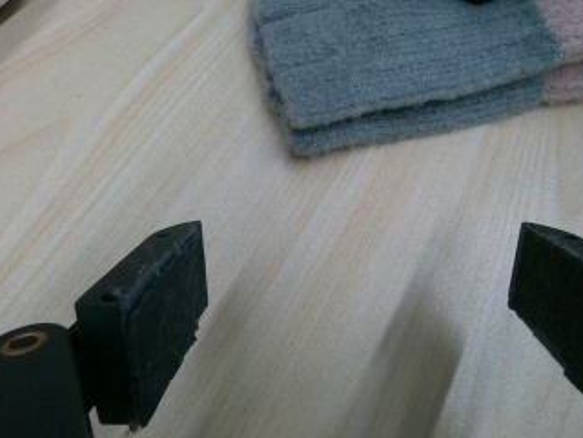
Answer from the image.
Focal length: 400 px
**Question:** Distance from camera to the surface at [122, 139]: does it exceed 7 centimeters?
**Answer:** yes

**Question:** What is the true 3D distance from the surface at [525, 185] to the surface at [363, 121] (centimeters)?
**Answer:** 6.2

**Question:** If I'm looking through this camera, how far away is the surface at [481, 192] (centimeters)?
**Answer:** 13.3

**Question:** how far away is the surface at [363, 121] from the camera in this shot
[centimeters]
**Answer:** 13.6

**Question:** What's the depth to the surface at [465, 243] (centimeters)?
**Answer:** 12.5

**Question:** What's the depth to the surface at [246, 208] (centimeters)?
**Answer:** 12.8

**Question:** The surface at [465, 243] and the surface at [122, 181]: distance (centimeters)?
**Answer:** 11.2

